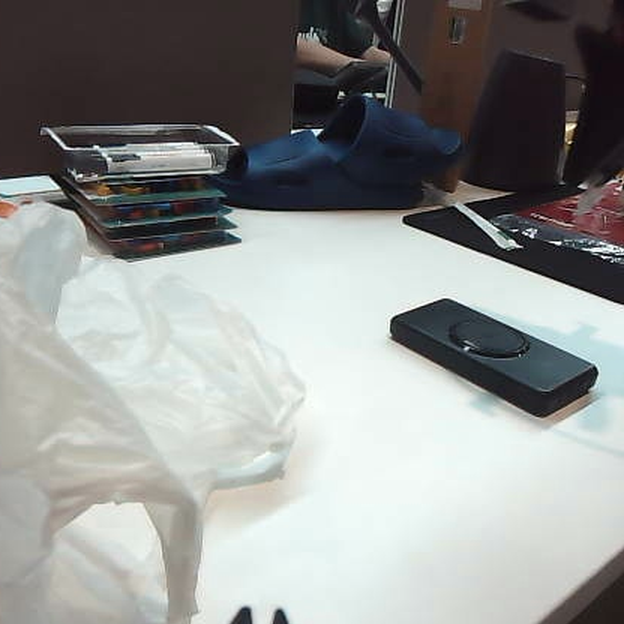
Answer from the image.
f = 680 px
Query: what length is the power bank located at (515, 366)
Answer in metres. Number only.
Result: 0.142
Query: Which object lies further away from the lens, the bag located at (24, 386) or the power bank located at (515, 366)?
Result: power bank
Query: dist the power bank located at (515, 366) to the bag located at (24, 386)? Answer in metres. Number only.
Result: 0.338
